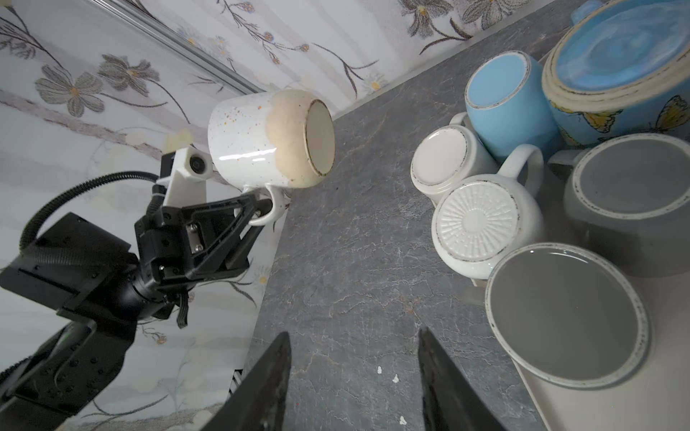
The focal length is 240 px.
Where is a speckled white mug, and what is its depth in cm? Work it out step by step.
Position in the image: (258, 138)
Edges: (222, 176), (329, 113)
Span in the image = sqrt((329 - 222)^2 + (176 - 113)^2) = 124 px
Physical span: about 11.6 cm
Depth = focal length * physical span / span in the image = 240 * 11.6 / 124 = 22.5 cm
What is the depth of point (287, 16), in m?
0.51
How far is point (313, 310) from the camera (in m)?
0.51
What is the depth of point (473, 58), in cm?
39.6
